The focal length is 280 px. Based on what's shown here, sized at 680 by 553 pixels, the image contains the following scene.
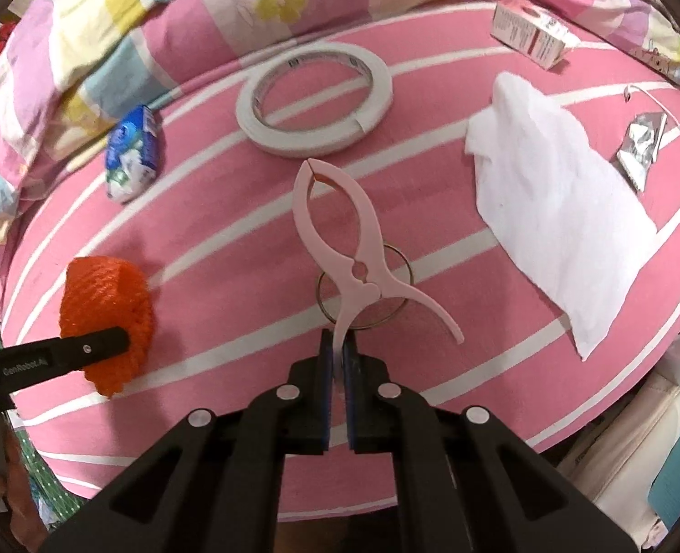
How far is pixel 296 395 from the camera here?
78mm

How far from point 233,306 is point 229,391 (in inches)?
2.41

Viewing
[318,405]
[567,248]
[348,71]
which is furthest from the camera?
[348,71]

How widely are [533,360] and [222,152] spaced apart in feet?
0.886

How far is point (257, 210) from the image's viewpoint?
181 millimetres

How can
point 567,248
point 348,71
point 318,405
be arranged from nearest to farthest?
1. point 318,405
2. point 567,248
3. point 348,71

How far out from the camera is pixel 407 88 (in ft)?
0.569

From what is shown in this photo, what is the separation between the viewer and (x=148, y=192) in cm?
20.2

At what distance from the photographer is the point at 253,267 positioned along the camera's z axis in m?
0.178

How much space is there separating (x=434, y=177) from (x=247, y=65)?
203mm

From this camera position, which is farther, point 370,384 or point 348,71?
point 348,71

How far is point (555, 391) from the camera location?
0.141m

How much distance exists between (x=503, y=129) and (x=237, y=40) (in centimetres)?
22.9

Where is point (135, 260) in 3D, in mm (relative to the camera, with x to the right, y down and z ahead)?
(-179, -13, 198)

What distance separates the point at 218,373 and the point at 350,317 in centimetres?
12.4

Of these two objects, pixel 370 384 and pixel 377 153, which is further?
pixel 377 153

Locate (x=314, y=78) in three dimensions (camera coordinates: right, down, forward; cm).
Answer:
(-2.0, -16.2, 18.8)

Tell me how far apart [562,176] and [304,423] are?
21.4cm

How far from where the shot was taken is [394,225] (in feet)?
0.543

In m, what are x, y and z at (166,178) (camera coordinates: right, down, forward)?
(-0.152, -0.085, 0.200)

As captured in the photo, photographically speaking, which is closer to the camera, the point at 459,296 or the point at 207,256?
the point at 459,296

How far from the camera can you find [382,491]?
6.13 inches

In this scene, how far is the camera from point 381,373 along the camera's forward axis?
0.093 metres
